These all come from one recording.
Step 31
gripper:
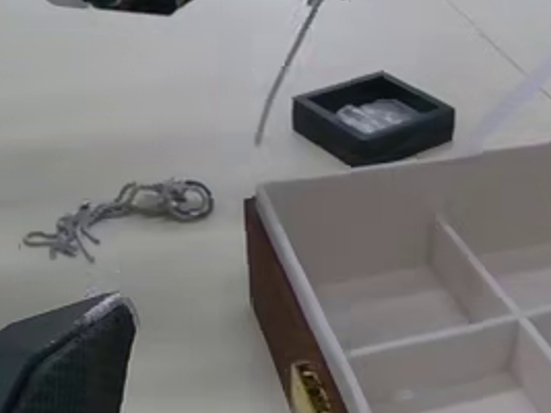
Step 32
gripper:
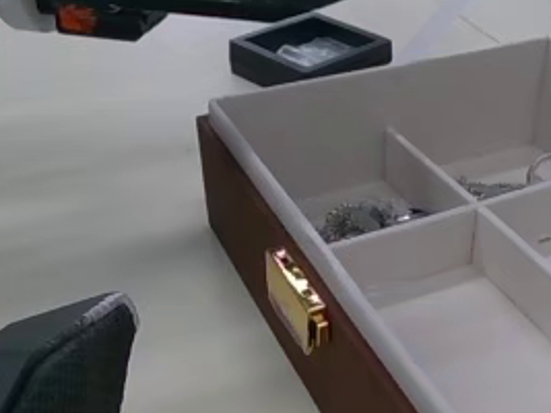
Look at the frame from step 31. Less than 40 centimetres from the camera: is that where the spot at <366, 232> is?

Yes.

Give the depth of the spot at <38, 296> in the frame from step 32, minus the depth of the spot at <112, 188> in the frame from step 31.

-11.2 centimetres.

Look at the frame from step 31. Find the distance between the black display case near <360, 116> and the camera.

46.6 centimetres.

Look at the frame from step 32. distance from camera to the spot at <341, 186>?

34.4 centimetres.

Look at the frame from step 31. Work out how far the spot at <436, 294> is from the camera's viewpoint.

33.1 centimetres.

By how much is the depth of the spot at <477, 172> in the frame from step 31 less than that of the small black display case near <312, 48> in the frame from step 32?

15.9 centimetres.

